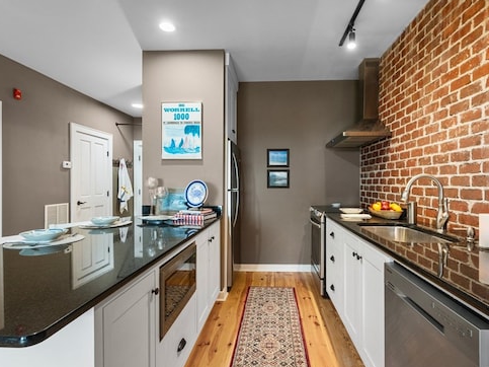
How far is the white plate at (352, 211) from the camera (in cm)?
299.6
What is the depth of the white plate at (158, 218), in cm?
237.5
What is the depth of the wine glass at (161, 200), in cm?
296.7
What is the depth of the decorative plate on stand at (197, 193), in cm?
293.6
